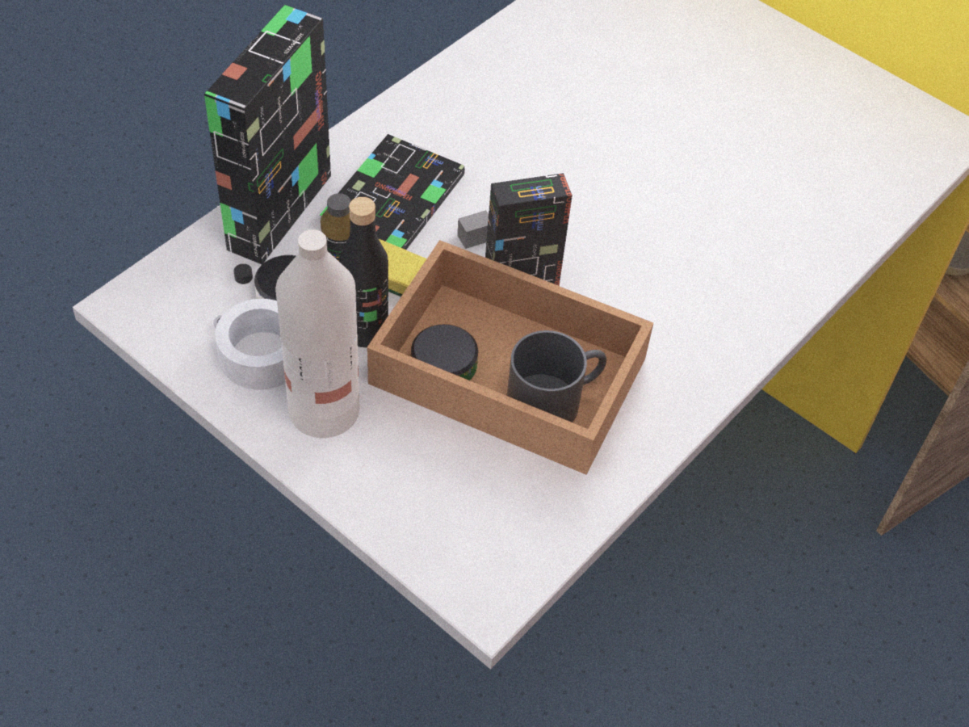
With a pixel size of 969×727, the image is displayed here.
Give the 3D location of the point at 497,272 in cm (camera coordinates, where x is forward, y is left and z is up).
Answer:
(178.3, -1.6, 11.7)

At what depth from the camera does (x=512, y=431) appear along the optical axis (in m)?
1.688

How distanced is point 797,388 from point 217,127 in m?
1.488

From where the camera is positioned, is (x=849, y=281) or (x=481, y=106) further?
(x=481, y=106)

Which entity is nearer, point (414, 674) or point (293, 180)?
point (293, 180)

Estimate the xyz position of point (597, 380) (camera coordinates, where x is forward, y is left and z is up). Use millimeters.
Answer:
(1770, -145, -22)

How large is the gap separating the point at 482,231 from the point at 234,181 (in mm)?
344

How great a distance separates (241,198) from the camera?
1772 mm

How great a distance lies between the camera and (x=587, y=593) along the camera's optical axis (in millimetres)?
2554

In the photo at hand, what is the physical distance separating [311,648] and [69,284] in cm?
100.2

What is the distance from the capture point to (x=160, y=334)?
1782mm

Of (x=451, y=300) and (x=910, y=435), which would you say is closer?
(x=451, y=300)

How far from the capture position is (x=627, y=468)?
5.561ft

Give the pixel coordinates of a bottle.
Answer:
(319, 339)

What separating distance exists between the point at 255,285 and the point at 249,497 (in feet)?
3.040

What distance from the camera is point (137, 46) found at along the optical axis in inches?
133.88

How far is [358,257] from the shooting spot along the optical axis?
1662 millimetres

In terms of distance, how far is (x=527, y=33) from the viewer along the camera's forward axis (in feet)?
7.151
